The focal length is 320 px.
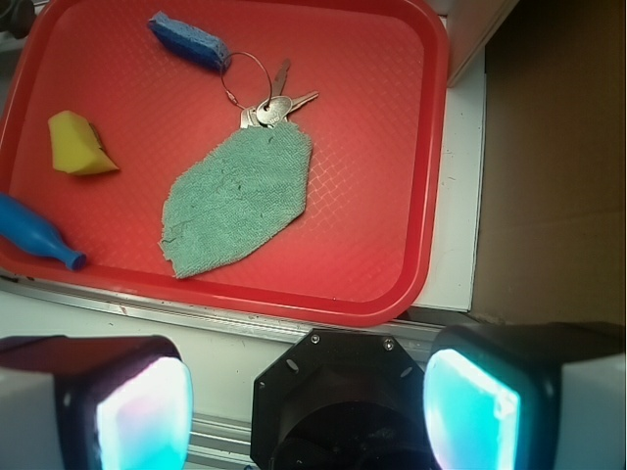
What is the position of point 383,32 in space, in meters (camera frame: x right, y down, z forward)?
(0.085, -0.204, 0.308)

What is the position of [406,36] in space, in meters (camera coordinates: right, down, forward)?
(0.107, -0.201, 0.308)

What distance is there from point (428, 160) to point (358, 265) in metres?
0.114

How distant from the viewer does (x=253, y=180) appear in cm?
29.0

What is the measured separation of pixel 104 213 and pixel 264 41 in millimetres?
226

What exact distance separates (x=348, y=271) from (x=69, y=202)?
0.274 metres

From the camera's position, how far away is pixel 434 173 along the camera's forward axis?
28.4cm

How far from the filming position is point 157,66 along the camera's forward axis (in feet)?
1.006

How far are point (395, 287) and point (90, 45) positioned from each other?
1.271 ft

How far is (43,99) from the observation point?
306 mm

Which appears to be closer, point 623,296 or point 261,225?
point 623,296

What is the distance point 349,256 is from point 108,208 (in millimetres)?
230

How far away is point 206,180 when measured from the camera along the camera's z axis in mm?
297

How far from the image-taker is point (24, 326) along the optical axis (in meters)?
0.300

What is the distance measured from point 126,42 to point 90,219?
183 millimetres

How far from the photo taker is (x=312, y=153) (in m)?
0.299

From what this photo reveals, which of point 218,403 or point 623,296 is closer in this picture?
point 623,296

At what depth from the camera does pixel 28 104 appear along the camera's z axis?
12.06 inches

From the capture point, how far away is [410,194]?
0.978 ft

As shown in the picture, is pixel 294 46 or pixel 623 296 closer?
pixel 623 296

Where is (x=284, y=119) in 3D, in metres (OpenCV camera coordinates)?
(-0.012, -0.111, 0.298)
